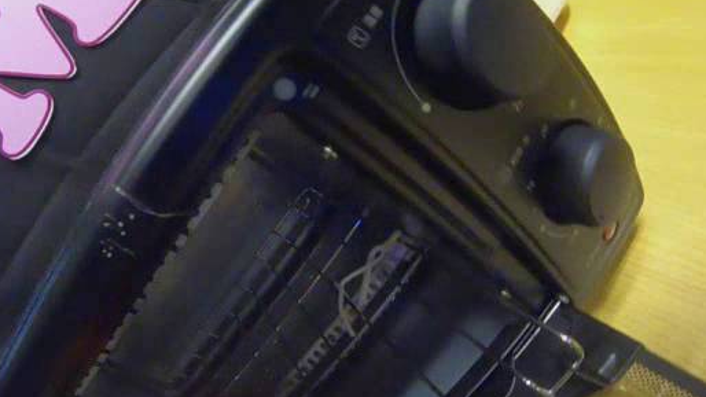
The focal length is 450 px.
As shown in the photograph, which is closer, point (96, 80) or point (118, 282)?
point (118, 282)

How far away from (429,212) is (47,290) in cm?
9.7

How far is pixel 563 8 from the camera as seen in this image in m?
0.314

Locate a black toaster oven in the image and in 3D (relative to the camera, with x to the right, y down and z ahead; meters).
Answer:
(452, 135), at (0.025, -0.018, 0.107)

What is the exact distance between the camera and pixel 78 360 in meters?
0.080

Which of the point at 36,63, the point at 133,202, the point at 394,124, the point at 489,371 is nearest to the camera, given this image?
the point at 133,202

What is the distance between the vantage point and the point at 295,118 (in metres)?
0.094

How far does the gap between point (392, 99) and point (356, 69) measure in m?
0.011

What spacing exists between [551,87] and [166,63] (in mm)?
590

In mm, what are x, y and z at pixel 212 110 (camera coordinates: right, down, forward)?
(-26, -20, 81)

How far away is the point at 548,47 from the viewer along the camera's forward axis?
10.2cm

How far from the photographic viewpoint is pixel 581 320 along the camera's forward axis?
14.5 cm

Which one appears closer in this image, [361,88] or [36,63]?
[361,88]

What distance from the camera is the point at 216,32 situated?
0.265 feet

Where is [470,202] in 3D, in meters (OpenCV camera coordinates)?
(0.033, 0.001, 0.121)

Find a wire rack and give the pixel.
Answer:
[342,285]

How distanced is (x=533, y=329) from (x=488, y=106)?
102 millimetres

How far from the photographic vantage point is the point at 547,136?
0.124 metres

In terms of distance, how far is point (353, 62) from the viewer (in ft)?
0.299
